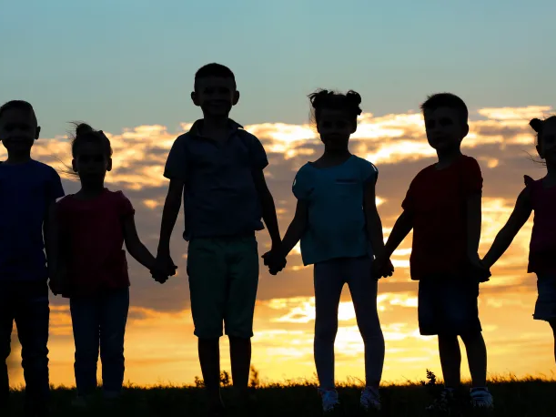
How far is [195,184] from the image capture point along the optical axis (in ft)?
30.1

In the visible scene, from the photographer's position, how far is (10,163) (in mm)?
9588

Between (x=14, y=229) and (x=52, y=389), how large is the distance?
536 cm

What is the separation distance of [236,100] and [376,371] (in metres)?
2.93

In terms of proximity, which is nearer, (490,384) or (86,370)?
(86,370)

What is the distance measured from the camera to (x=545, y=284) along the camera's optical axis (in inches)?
383

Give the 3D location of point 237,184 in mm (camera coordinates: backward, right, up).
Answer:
(-9117, -376, 226)

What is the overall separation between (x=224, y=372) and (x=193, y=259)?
1437mm

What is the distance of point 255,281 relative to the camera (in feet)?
29.8

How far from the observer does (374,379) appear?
30.1 ft

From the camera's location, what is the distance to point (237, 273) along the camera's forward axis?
8.95m

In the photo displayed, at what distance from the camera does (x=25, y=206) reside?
9.42 m

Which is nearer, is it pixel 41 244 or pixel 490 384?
pixel 41 244

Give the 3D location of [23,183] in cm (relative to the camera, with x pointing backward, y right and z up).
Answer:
(-945, -250, 25)

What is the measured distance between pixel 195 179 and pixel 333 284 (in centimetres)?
165

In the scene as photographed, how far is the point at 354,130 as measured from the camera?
9.63 meters

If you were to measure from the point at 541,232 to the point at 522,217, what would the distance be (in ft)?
1.00

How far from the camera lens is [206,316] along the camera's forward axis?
29.3ft

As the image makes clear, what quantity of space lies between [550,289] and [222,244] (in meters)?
3.30

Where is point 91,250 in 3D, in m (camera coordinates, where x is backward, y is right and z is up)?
(-9.95, -1.92, -0.44)

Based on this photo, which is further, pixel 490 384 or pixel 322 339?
pixel 490 384
